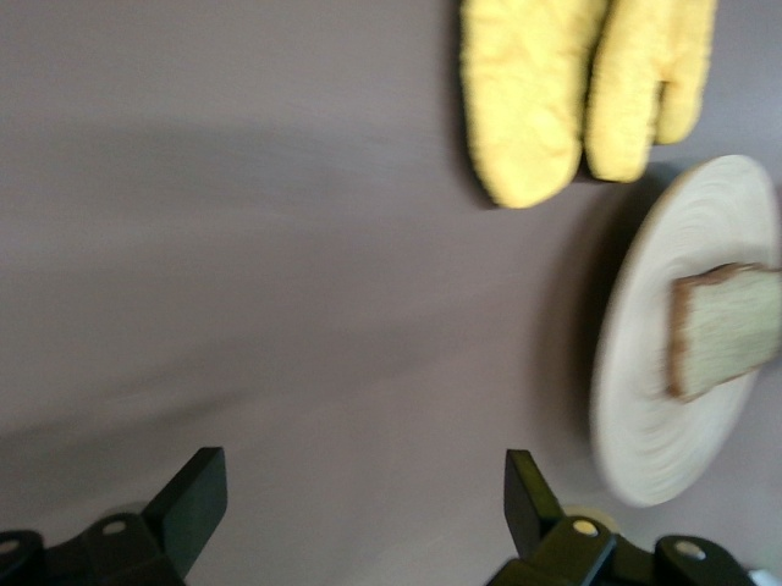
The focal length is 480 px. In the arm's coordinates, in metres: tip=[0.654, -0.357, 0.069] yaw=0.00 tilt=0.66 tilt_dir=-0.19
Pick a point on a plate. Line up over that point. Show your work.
Plate: at (715, 219)
Spot straight below the gripper: (283, 411)
Gap right in the picture ≈ 0.367 m
Gap up in the picture ≈ 0.075 m
Picture right, in the arm's axes = (cos(yaw), sin(yaw)) = (cos(0.00), sin(0.00)) = (1.000, 0.000)
Picture up, in the arm's axes = (-sin(yaw), cos(yaw)) = (0.000, 1.000)
Move = gap right · picture right + gap up · picture up = 0.367 · (1.000, 0.000) + 0.075 · (0.000, 1.000) = (0.367, 0.075) m
Target = tip + move = (0.654, -0.357) + (0.367, 0.075) = (1.021, -0.282) m
Length of the move = √(0.367² + 0.075²) = 0.375 m
Lined up before moving (within 0.02 m)? 0.375 ≥ 0.02, so no
